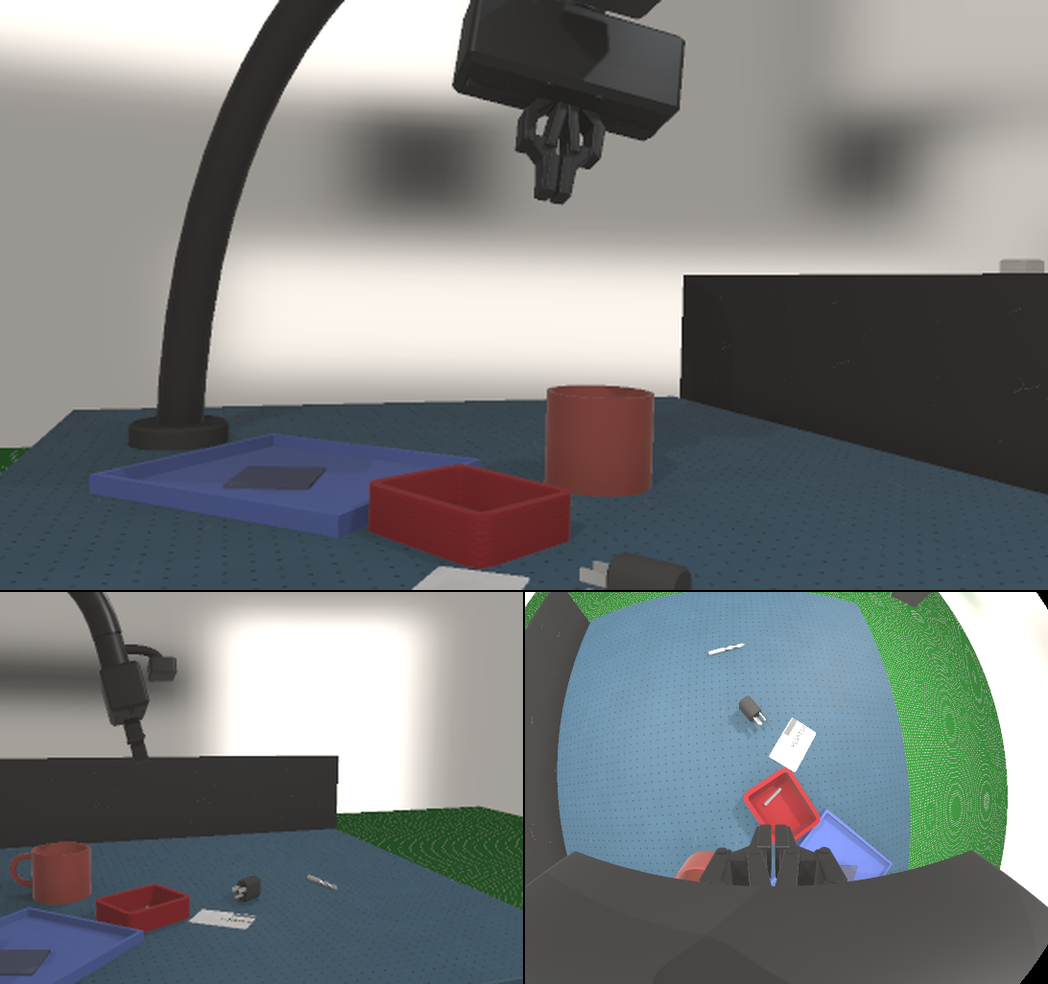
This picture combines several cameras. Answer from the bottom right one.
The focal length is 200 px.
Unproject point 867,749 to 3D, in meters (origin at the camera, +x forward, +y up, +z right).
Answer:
(0.390, 0.077, 0.168)

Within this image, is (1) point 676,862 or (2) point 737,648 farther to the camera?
(2) point 737,648

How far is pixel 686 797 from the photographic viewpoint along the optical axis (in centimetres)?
30.9

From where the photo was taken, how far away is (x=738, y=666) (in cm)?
32.8

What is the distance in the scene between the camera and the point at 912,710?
1402 mm

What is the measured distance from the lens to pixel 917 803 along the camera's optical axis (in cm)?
139.8

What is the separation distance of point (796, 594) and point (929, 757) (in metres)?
1.653

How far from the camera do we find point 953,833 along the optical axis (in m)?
1.560

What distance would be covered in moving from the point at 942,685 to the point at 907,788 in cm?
219.4

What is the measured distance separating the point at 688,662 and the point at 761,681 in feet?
0.502

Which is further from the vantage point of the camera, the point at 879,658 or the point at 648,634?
the point at 879,658

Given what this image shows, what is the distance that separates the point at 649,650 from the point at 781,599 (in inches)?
13.67

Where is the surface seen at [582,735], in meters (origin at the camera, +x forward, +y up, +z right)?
(0.248, 0.100, -0.418)

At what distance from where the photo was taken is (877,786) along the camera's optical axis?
39.5cm

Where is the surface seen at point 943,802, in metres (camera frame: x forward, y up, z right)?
(1.499, -0.157, 1.489)

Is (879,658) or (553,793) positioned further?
(879,658)

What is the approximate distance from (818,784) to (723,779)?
0.166 m

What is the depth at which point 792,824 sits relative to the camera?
13.73 inches

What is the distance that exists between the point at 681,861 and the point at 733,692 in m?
0.316

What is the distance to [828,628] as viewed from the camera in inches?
14.83

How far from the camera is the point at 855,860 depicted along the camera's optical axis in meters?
0.381
